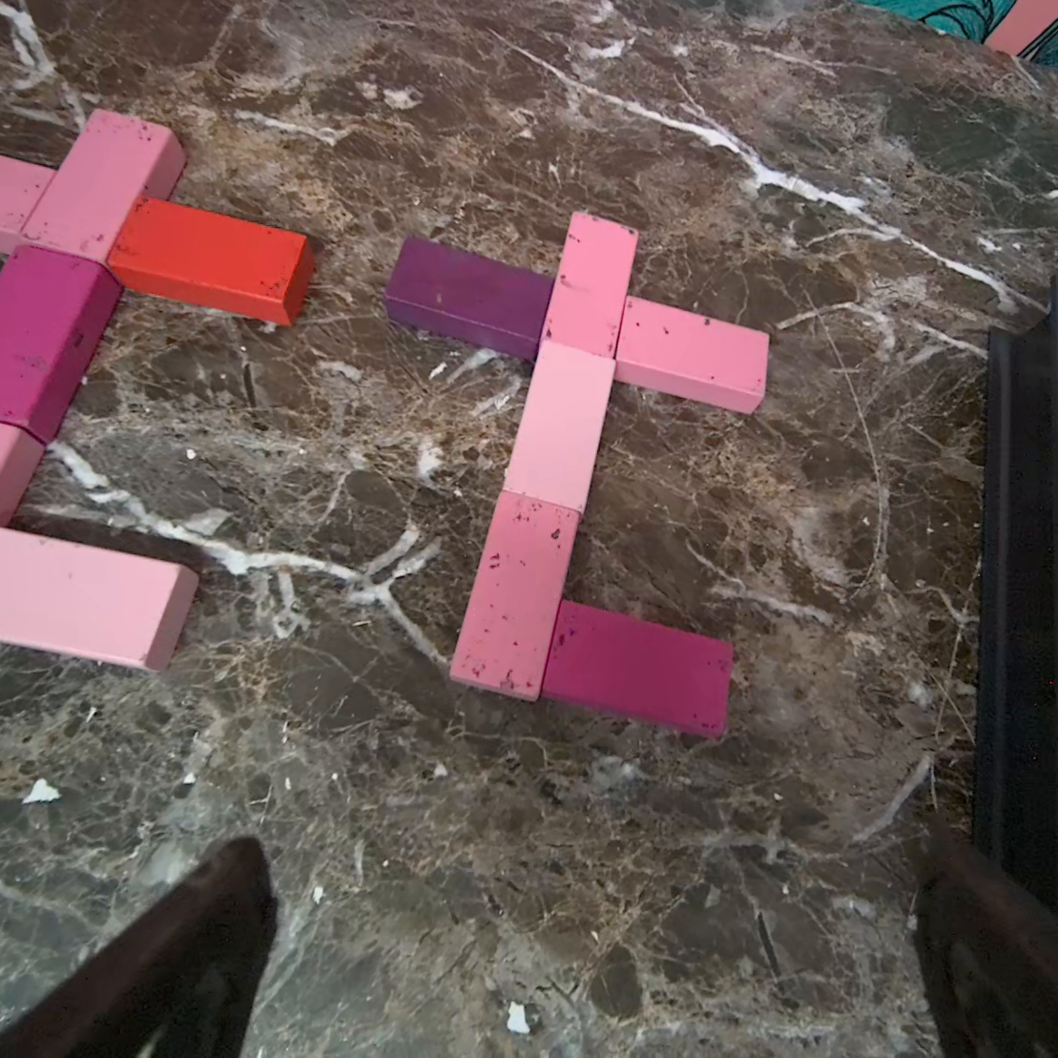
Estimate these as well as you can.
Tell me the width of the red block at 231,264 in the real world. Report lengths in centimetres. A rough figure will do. 3 cm
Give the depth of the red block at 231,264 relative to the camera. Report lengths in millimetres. 231 mm
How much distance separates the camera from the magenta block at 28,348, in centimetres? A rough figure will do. 21 cm
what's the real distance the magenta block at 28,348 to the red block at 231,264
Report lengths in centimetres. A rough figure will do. 7 cm
